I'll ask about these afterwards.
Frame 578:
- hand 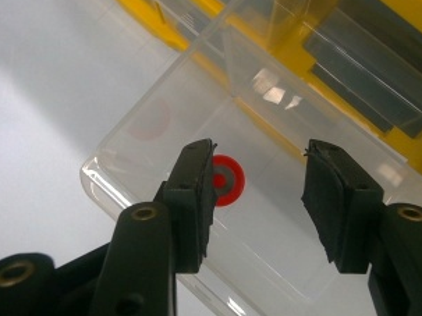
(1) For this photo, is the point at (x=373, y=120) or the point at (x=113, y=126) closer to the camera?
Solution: The point at (x=373, y=120).
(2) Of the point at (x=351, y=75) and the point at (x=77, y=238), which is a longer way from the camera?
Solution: The point at (x=77, y=238).
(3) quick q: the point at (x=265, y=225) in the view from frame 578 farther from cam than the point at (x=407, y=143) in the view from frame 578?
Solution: Yes.
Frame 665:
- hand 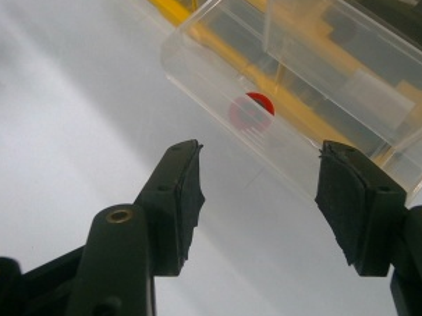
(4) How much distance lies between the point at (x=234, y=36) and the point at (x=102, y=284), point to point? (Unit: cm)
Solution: Roughly 30.7 cm.
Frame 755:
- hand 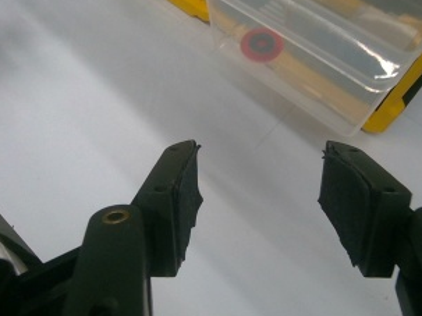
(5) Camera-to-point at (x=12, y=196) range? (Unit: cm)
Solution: Roughly 31.1 cm.
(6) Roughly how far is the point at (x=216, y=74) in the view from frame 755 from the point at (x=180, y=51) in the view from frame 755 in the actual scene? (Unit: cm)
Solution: Roughly 5.7 cm.
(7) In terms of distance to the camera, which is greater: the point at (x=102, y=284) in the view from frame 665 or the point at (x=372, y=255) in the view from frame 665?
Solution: The point at (x=372, y=255) in the view from frame 665.
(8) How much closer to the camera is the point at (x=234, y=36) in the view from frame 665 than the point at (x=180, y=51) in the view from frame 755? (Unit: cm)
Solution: 5.0 cm.
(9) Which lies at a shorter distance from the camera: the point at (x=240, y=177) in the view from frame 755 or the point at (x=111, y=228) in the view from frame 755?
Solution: The point at (x=111, y=228) in the view from frame 755.
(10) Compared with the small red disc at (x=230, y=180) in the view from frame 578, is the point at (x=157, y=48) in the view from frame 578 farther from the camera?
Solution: Yes.
